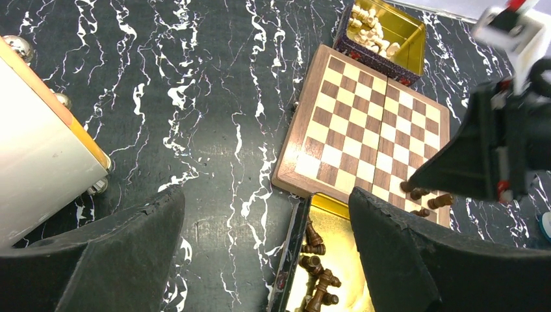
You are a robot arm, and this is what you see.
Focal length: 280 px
The nearer to the camera, of pixel x=146, y=248 and pixel x=190, y=267, is pixel x=146, y=248.
The nearer to the camera, of pixel x=245, y=51 and pixel x=444, y=199, is pixel x=444, y=199.
The nearer to the camera, of pixel x=291, y=184 and pixel x=425, y=152, is pixel x=291, y=184.
The camera sees pixel x=94, y=47 at a depth of 40.2 cm.
